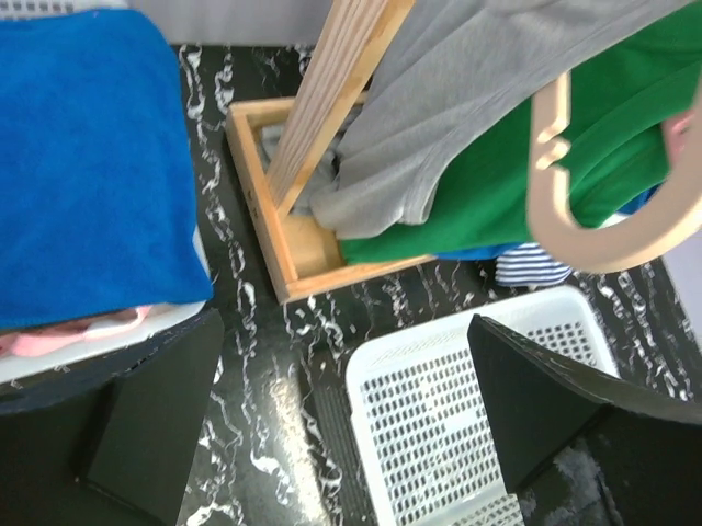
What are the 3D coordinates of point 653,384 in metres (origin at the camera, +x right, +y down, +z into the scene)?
(0.499, 0.194, 0.701)

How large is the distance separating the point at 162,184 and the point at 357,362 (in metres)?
0.239

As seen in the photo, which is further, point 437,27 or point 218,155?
point 218,155

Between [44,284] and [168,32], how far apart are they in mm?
367

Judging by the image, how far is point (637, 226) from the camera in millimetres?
155

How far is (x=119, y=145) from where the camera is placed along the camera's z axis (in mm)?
352

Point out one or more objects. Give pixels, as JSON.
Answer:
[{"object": "beige hanger", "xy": [614, 241]}]

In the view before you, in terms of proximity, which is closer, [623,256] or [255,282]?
[623,256]

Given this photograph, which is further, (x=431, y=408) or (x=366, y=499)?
(x=431, y=408)

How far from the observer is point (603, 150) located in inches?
10.55

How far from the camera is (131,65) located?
38.2 cm

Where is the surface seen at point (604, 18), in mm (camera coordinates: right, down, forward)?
(117, -115, 195)

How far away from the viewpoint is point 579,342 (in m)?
0.553

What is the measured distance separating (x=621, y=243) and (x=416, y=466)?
1.425 feet

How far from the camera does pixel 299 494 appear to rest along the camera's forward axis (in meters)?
0.463

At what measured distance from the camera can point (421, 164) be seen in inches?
12.12

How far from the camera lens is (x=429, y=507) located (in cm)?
50.6

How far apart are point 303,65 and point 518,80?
45.6 cm
